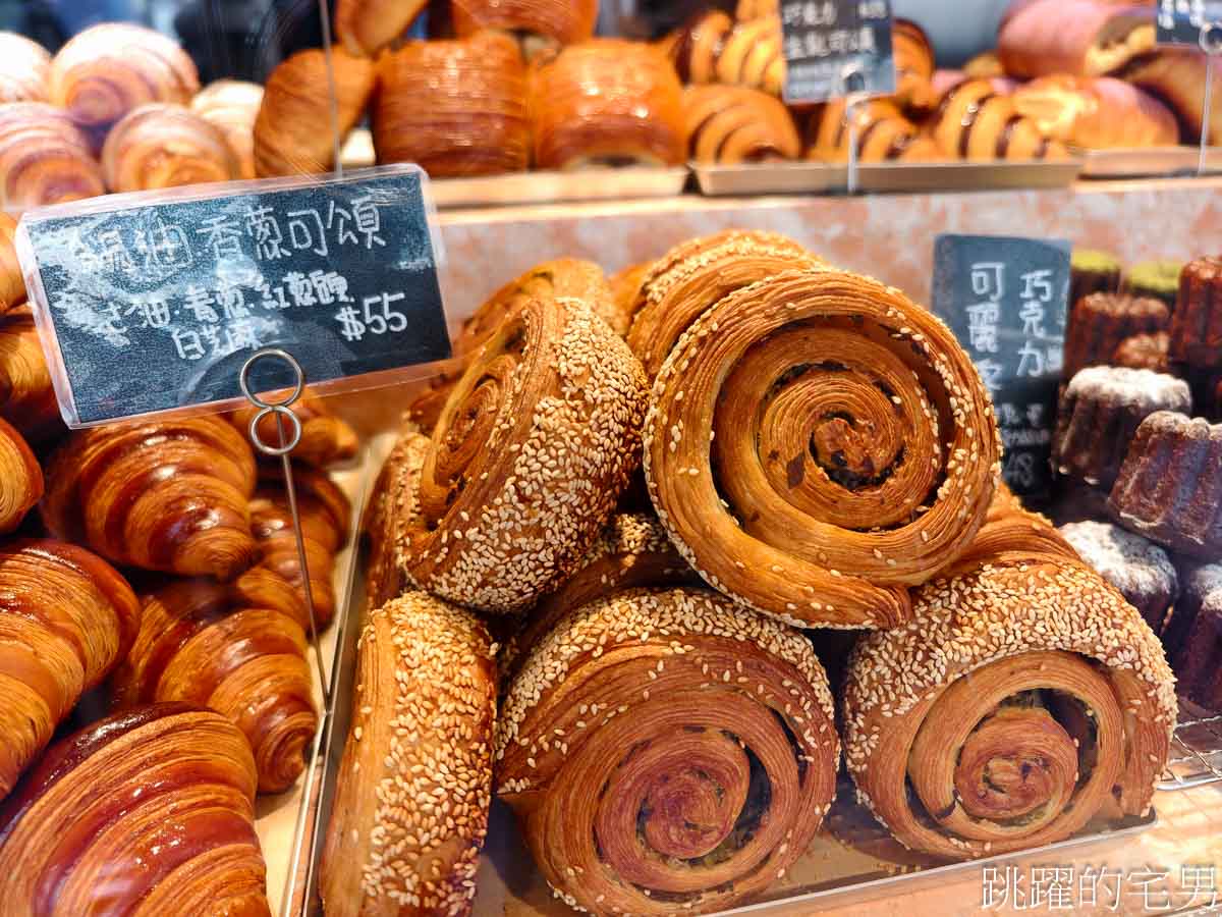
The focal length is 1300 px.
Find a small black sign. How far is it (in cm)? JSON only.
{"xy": [232, 287], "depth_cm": 38.3}
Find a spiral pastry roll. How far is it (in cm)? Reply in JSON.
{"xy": [820, 447], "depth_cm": 37.4}
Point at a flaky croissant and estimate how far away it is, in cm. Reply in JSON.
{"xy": [157, 495], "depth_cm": 41.3}
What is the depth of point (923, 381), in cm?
38.2
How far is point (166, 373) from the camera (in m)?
0.38
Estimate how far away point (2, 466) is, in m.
0.37
